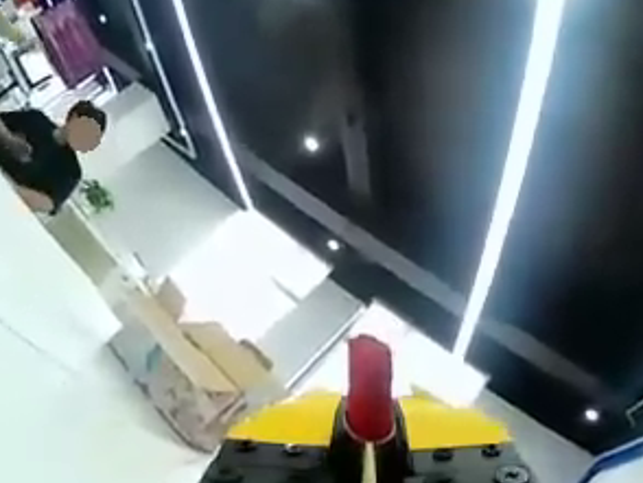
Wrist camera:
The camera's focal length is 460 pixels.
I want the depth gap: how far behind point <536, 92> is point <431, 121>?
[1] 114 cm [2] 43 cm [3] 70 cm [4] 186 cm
1
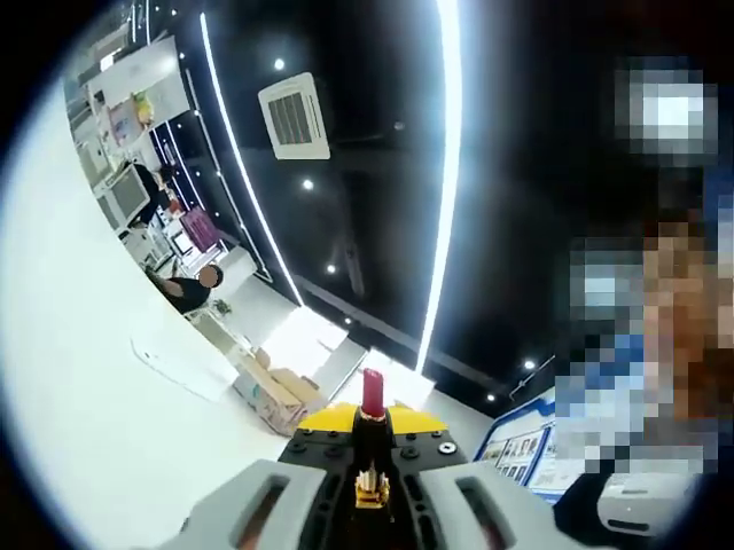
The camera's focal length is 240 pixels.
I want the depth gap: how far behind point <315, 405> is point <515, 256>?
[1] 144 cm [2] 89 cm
1
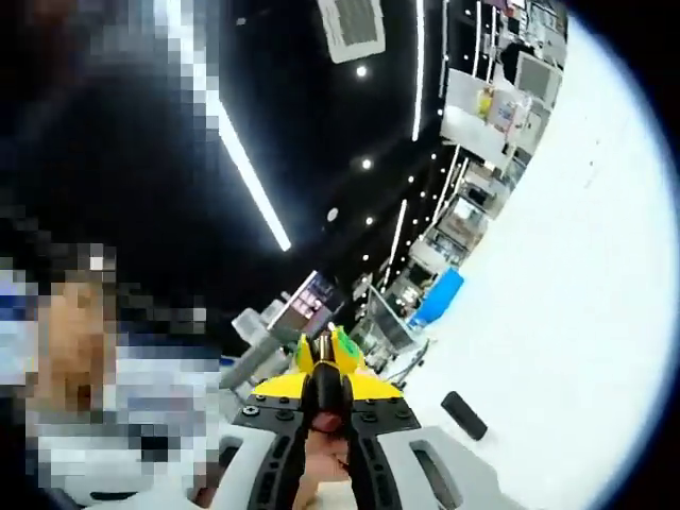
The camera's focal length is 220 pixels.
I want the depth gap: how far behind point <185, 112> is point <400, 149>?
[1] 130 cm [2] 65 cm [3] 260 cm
3
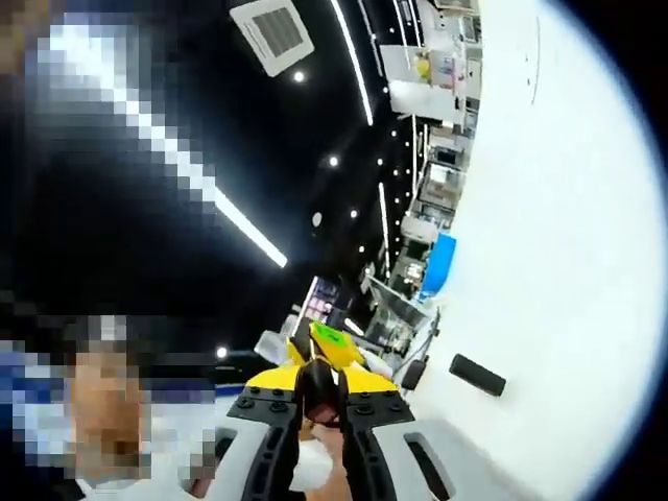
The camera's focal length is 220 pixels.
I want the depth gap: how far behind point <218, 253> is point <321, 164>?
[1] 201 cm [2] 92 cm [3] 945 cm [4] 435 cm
2
